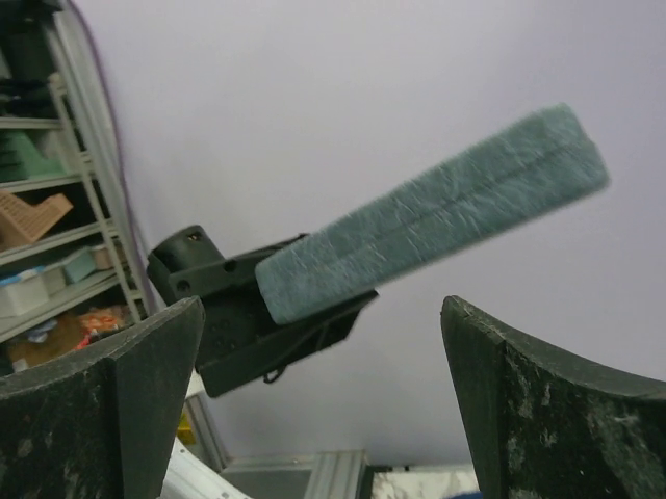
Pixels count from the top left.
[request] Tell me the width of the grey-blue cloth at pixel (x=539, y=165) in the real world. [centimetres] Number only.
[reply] 3.2
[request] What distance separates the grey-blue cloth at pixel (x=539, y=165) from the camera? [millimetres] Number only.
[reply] 136
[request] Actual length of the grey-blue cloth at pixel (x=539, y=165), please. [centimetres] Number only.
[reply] 15.4
